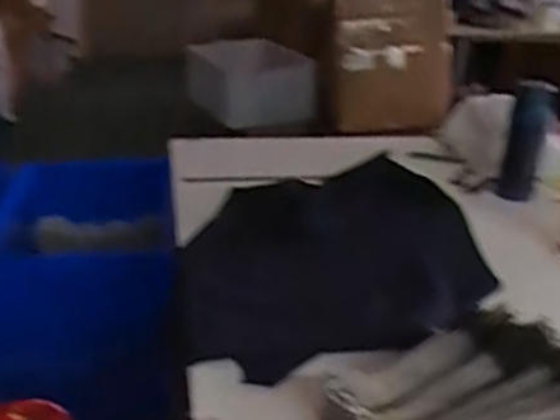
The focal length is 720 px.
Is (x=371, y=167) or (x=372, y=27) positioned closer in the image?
(x=371, y=167)

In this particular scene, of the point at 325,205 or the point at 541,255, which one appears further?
the point at 325,205

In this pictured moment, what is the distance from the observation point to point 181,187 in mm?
1305

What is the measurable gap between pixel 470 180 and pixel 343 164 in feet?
0.764

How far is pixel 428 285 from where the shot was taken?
834 millimetres

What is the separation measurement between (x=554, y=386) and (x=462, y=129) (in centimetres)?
89.8

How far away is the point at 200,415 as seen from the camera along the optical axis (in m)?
0.710

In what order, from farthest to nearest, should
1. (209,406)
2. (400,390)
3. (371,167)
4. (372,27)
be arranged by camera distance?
(372,27), (371,167), (209,406), (400,390)

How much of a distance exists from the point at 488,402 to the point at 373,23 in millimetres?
1882

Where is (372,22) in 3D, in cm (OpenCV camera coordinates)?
(28.9, -59.0, 228.8)

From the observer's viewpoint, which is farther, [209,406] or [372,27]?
[372,27]

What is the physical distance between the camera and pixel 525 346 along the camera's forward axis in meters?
0.598

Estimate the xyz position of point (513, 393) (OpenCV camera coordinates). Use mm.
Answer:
(181, 143, 571)

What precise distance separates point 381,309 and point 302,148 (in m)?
0.606

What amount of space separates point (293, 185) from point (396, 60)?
1304 mm

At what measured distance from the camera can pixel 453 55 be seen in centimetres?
253.0

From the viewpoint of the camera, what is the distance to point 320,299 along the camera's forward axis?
1.053 metres

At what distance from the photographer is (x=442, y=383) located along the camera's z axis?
2.071 ft

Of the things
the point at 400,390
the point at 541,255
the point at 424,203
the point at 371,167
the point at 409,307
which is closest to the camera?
the point at 400,390

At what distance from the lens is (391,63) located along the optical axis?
2343mm

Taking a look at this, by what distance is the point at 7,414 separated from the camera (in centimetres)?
100.1

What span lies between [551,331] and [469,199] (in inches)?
24.57

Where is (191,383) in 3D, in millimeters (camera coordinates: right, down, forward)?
(-92, 181, 748)
